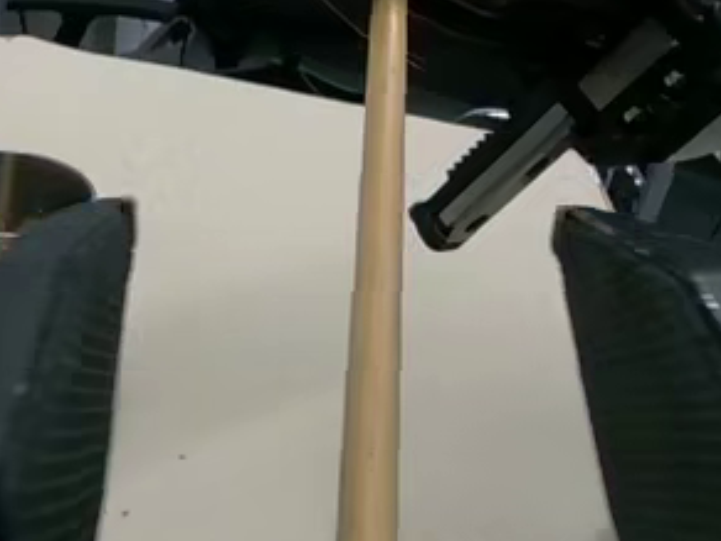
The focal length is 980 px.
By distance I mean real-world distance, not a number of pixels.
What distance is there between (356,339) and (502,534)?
10.71 inches

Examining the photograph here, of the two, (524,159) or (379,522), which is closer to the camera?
(379,522)

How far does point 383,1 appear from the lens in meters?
0.15

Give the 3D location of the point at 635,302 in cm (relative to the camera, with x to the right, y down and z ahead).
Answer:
(2.4, 0.3, 8.7)

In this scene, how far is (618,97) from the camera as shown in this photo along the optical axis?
0.653 ft

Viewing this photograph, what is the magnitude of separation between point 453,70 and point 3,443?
136 millimetres

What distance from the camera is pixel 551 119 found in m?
0.20

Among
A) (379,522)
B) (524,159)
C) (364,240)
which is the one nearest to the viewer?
(379,522)

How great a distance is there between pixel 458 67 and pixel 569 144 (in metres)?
0.04

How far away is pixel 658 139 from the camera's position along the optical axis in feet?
0.67

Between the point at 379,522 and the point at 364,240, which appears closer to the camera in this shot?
the point at 379,522

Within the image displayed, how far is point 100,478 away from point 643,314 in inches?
1.88

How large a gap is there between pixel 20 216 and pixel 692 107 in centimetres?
23.7

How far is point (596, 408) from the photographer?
0.10m

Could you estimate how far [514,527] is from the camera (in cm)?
35.1

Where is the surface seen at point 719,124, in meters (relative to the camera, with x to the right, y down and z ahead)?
(0.075, -0.031, 0.211)

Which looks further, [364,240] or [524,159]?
[524,159]

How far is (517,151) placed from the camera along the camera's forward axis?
210 mm

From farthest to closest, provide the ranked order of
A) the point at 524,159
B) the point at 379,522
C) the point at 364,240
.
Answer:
the point at 524,159, the point at 364,240, the point at 379,522

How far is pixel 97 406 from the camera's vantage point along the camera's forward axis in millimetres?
81

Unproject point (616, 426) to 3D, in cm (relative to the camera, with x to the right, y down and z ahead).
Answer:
(2.3, 1.4, 9.4)

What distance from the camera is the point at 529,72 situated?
197 mm
